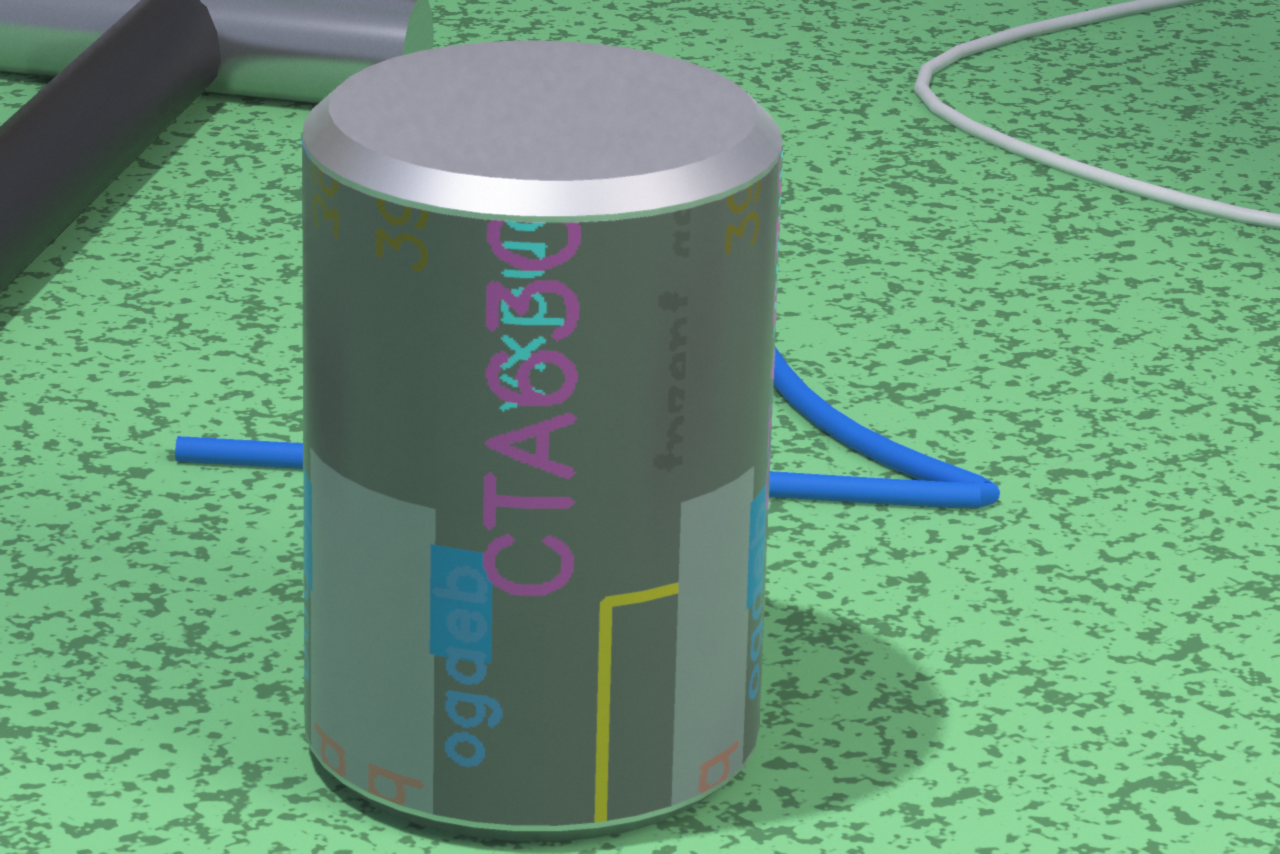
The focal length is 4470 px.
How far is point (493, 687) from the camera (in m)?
0.685
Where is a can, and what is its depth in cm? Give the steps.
Location: (537, 434)
Opposite edges: (542, 41), (542, 841)
Span in pixels = 841 − 41 = 800 px
Physical span ≈ 12.7 cm
Depth = focal length × physical span ÷ span in pixels = 4470 × 12.7 ÷ 800 = 71.0 cm
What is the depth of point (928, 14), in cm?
109.5
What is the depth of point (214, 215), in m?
0.953
